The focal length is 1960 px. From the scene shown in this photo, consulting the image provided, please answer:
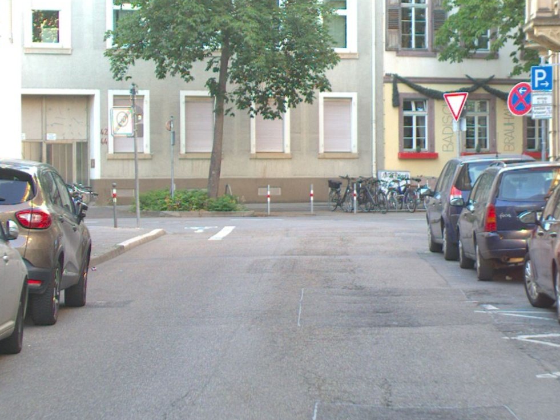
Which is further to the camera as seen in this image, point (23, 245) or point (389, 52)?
point (389, 52)

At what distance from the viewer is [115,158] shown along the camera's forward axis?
214 ft

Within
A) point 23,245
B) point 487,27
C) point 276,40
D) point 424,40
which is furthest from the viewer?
point 424,40

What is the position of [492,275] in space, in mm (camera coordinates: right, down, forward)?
(2900, 889, 26568)

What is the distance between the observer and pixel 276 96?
6283 cm

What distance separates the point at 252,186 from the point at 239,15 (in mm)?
10494

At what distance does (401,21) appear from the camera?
68.6 meters

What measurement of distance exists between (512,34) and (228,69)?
9.67 metres

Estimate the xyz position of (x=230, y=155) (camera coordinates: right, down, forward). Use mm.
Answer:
(-1686, -1843, 66399)

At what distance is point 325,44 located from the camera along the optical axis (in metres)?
60.0

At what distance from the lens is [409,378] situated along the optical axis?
1378 cm

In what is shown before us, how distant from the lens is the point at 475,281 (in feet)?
81.5

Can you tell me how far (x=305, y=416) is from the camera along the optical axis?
1162 cm

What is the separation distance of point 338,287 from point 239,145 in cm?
3687

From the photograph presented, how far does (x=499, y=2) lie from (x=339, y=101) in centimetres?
841

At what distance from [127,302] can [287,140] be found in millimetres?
45507

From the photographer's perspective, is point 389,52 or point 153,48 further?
point 389,52

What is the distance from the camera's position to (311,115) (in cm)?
6749

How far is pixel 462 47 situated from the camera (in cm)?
6929

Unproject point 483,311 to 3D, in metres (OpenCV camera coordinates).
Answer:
(2.04, 1.01, 19.51)

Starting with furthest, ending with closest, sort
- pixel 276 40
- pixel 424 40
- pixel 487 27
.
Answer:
1. pixel 424 40
2. pixel 487 27
3. pixel 276 40

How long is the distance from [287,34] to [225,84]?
319 inches

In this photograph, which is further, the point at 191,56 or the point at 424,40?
the point at 424,40
